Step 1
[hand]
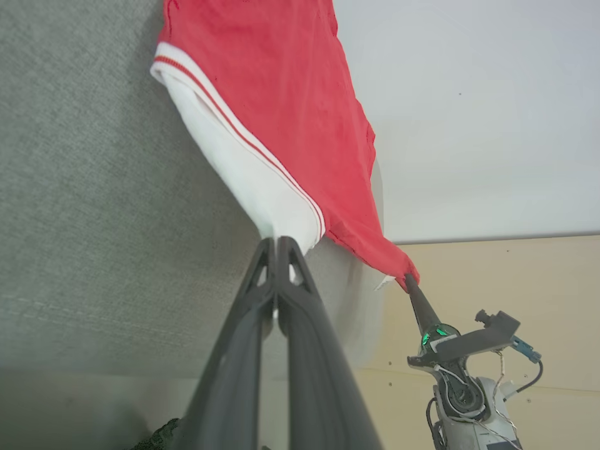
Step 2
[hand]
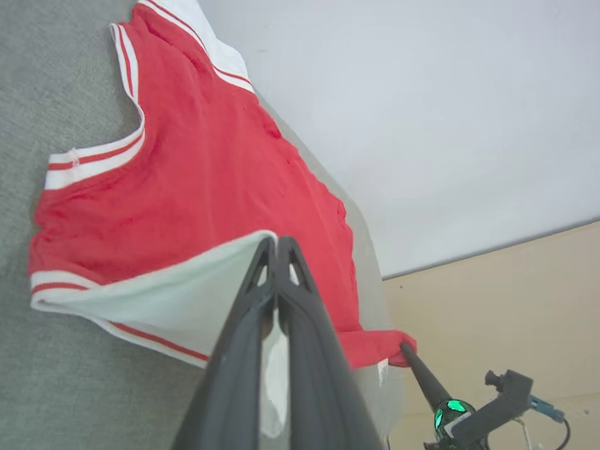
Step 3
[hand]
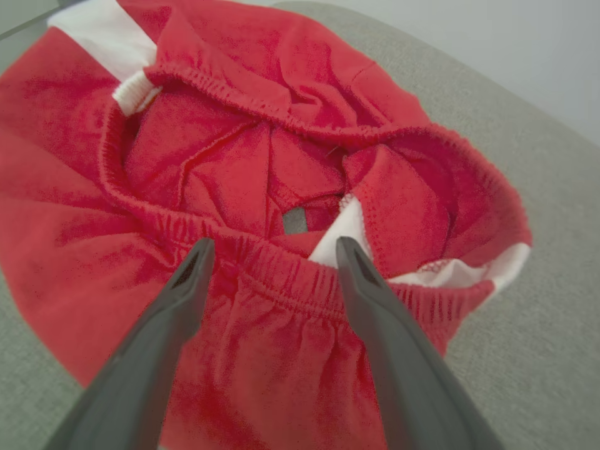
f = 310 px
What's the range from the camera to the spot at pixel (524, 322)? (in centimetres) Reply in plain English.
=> The depth of the spot at pixel (524, 322) is 15.1 centimeters.
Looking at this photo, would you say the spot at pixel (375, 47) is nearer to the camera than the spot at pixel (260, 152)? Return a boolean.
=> False
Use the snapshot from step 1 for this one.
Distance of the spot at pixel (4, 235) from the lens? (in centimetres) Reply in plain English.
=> Judging by eye, the spot at pixel (4, 235) is 11.3 centimeters from the camera.
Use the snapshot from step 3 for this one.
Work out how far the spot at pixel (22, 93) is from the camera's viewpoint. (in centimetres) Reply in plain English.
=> The camera depth at the spot at pixel (22, 93) is 14.8 centimeters.
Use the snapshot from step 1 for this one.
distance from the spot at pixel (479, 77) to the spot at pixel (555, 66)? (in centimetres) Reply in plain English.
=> As the crow flies, the spot at pixel (479, 77) to the spot at pixel (555, 66) is 15.6 centimeters.
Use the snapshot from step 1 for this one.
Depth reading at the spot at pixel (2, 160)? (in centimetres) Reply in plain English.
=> The distance from the camera to the spot at pixel (2, 160) comes out to 10.9 centimeters.
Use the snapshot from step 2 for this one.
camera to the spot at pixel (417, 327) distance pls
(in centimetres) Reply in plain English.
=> The spot at pixel (417, 327) is at a depth of 140.3 centimeters.
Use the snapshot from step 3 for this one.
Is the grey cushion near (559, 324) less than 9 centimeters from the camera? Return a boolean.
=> False
